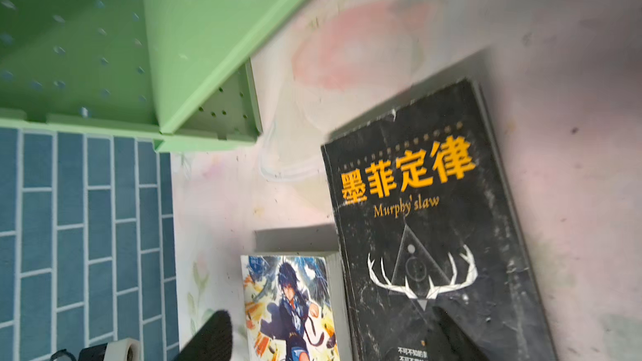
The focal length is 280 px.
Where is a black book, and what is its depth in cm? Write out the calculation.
Pixel: (432, 245)
Edge pixels: (346, 285), (521, 237)
Apparent size = sqrt((521 - 346)^2 + (285 - 237)^2) = 181 px
True size ≈ 14.9 cm
Distance from the camera = focal length * true size / apparent size = 280 * 14.9 / 181 = 23.0 cm
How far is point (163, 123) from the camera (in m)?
0.272
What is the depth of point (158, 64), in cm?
28.0
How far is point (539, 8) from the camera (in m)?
0.182
